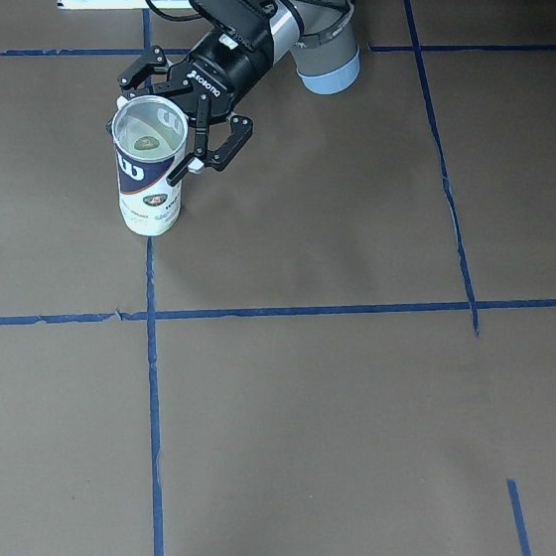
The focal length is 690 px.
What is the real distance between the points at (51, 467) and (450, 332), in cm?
49.9
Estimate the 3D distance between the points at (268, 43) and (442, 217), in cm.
35.9
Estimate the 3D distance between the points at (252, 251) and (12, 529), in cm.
42.1
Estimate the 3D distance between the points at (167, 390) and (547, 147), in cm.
62.8
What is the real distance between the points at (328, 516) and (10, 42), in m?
0.755
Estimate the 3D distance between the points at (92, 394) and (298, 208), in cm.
35.4
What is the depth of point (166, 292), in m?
0.845
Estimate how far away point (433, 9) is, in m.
1.059
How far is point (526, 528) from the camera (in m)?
0.751
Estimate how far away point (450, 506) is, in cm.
75.4
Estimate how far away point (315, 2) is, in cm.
72.7
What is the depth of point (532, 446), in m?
0.787
